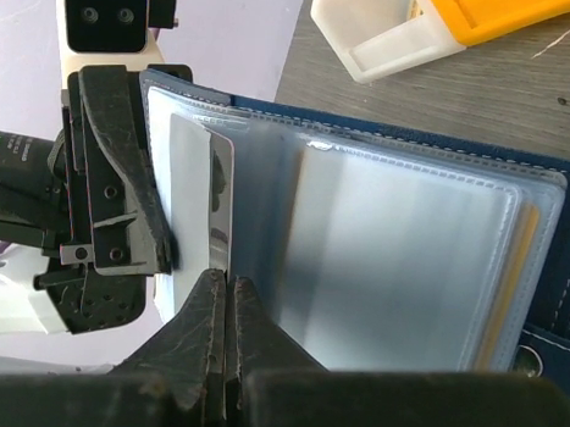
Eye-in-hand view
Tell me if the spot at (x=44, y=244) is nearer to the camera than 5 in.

No

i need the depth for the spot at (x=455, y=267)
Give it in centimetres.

13.1 cm

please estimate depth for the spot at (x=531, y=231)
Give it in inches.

4.8 in

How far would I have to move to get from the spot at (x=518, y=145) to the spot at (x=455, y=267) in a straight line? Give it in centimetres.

19.6 cm

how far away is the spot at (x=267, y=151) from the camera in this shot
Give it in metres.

0.151 m

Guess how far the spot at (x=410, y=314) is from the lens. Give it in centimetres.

14.0 cm

